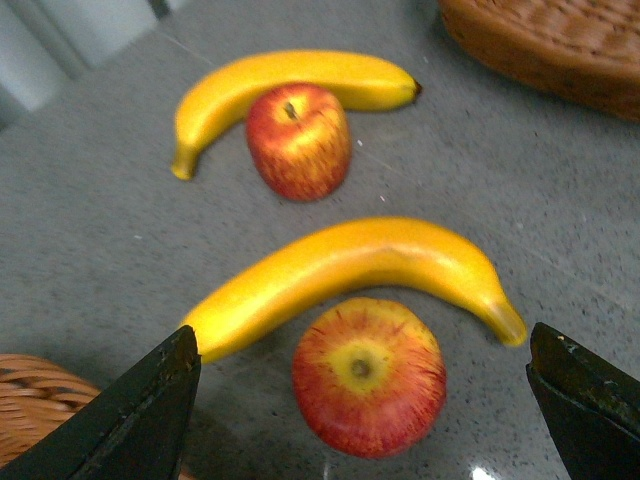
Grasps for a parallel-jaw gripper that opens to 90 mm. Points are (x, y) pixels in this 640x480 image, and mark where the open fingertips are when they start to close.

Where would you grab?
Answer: [[278, 393], [459, 365]]

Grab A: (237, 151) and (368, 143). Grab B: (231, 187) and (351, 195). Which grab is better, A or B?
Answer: A

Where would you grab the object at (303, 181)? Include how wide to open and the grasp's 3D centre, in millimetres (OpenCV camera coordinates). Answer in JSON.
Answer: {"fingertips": [[238, 164], [364, 130]], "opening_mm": 87, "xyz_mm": [-13, -66, 268]}

